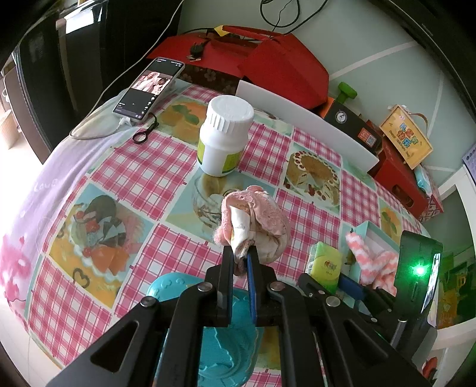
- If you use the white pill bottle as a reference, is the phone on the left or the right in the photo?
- left
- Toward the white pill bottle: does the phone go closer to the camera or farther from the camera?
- closer
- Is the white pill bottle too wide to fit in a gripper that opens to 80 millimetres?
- no
